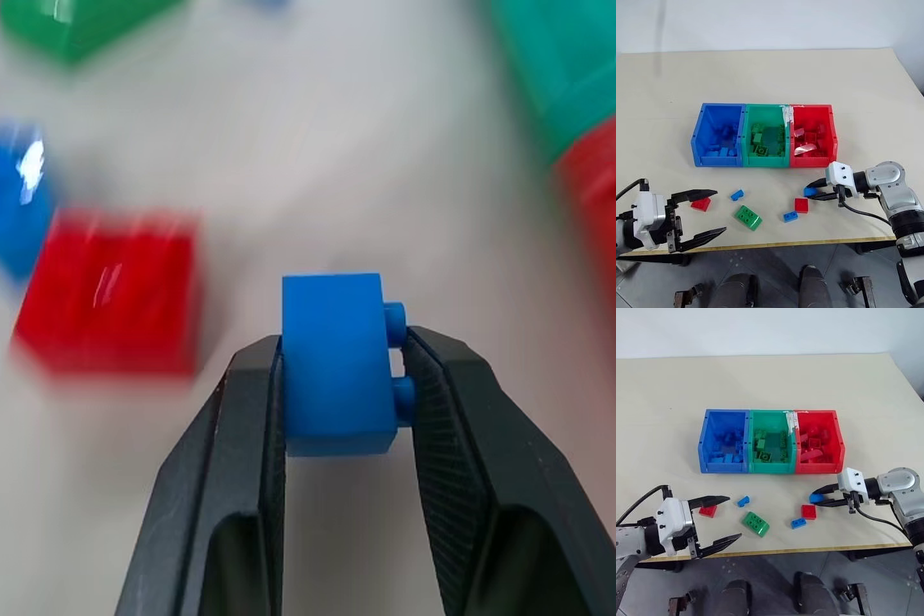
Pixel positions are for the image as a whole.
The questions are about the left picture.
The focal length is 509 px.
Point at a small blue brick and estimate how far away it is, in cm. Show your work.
Location: (338, 365)
Opposite edges: (344, 274), (350, 456)
Apparent size = √((350 - 344)² + (456 - 274)²) = 182 px
True size ≈ 3.5 cm
Depth = focal length × true size / apparent size = 509 × 3.5 / 182 = 9.8 cm
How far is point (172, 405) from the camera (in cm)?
10.8
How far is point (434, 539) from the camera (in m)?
0.077
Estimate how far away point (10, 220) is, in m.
0.111
